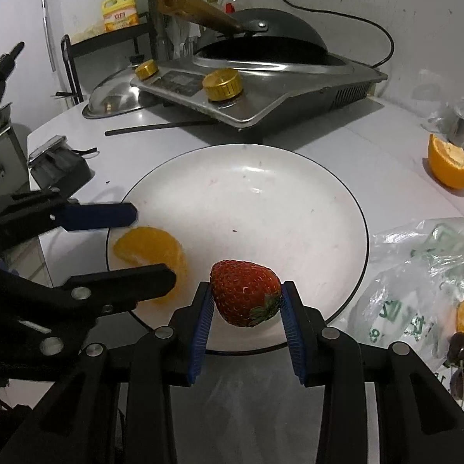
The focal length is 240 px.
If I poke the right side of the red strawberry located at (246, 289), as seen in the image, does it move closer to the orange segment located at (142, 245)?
Yes

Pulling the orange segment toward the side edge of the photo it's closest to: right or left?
Left

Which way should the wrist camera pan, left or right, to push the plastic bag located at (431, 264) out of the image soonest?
Left

